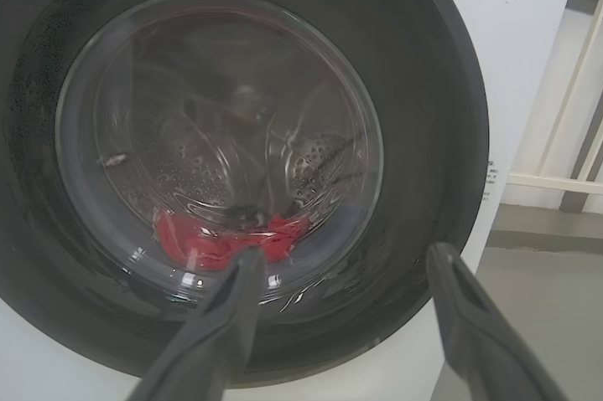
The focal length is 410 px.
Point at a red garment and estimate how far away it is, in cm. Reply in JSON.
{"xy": [197, 246], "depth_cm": 47.8}
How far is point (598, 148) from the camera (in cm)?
149.7
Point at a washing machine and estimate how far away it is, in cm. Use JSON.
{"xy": [186, 79], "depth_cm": 39.4}
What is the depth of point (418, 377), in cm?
55.9
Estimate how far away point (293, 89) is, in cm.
40.3
